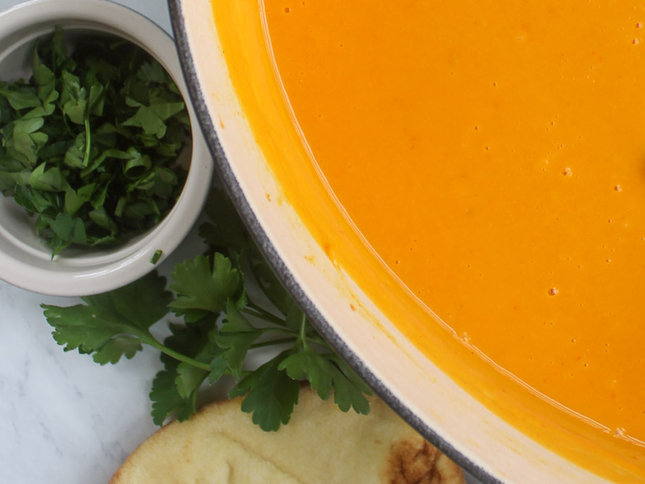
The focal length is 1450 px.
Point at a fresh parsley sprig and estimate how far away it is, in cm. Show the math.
Pixel: (214, 329)
Opposite edges: (42, 306), (367, 390)
Apparent size = √((367 - 42)² + (390 - 306)²) = 336 px
Physical size ≈ 10.5 cm
Distance from the camera = focal length · physical size / apparent size = 1450 · 10.5 / 336 = 45.3 cm
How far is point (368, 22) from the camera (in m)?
0.439
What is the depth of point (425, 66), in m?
0.436
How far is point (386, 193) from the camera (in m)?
0.438
